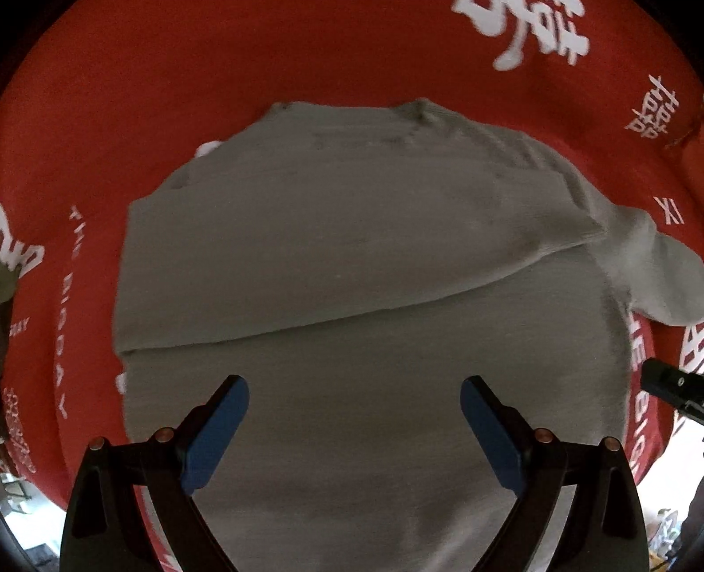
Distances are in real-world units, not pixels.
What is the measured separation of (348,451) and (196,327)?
13.0 centimetres

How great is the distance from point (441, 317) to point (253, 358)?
0.397ft

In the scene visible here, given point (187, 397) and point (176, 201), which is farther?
point (176, 201)

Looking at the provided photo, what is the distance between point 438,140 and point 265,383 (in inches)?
9.61

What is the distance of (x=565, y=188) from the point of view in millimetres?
198

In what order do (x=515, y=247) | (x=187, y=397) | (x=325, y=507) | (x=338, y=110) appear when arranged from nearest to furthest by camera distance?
(x=325, y=507), (x=187, y=397), (x=515, y=247), (x=338, y=110)

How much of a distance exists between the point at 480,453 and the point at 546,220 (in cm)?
19.0

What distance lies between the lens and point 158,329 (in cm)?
16.6

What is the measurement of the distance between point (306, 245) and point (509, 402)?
173 millimetres

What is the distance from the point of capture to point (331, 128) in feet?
0.73

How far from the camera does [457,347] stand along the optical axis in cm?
15.8

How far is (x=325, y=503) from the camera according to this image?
0.415ft

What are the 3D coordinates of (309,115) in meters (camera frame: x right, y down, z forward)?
(-0.039, -0.155, 0.212)

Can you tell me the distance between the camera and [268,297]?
0.17 m

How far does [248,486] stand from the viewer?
130 millimetres

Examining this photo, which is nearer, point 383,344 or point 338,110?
point 383,344

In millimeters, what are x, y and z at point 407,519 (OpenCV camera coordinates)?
(34, 143, 120)

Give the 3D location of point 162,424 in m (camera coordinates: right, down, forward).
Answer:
(-0.138, 0.098, 0.144)

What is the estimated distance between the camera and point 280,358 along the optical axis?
0.16 metres

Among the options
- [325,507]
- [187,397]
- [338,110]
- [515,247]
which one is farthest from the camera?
[338,110]

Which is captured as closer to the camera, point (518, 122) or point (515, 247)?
point (515, 247)

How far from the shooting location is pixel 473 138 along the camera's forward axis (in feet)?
0.72

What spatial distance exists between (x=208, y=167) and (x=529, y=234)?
287 mm
